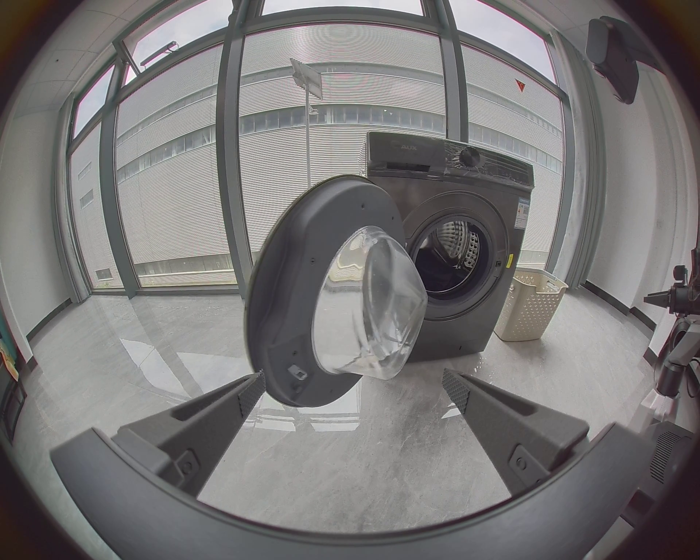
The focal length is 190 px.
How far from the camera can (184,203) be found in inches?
42.82

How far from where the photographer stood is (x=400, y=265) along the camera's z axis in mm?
357

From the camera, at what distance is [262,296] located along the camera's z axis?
0.195 meters

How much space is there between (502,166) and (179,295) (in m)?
2.208

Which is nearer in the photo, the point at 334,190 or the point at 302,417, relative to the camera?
the point at 334,190

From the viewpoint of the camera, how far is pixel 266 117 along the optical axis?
0.918 m

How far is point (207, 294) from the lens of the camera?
1.332 m

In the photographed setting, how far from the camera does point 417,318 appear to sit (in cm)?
38.1

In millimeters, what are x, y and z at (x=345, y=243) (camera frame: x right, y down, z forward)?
(-5, -51, 263)

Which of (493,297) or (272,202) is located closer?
(493,297)

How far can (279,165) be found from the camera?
106.4 cm

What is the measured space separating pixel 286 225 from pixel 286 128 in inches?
47.92

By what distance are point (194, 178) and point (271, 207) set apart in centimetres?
64.9

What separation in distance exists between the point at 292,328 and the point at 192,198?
153.6 centimetres

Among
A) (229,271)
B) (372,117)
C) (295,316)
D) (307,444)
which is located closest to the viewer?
(295,316)

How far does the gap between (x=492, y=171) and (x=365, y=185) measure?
46.4 cm

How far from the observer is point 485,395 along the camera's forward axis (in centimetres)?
5.8

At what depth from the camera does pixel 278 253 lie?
0.651ft

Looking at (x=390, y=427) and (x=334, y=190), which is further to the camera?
(x=390, y=427)

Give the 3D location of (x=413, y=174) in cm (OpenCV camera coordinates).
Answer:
(17.2, -27.9, 45.1)

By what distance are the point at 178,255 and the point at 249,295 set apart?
1731 millimetres

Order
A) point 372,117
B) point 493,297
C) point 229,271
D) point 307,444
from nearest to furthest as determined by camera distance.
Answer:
point 307,444 → point 493,297 → point 372,117 → point 229,271

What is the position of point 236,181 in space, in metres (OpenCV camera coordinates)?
(-0.729, -0.636, 1.035)
